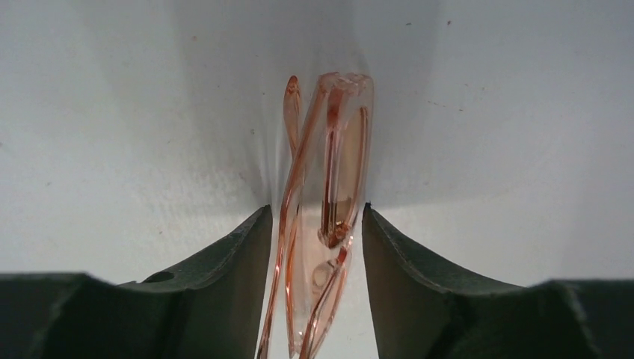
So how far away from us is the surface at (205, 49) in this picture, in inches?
4.8 in
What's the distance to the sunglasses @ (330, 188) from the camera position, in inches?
5.7 in
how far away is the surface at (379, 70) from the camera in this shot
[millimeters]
127 mm
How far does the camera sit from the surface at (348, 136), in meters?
0.136 m
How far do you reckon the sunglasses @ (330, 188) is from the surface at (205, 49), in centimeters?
7.5 cm
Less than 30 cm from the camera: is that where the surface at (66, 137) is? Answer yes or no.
Yes
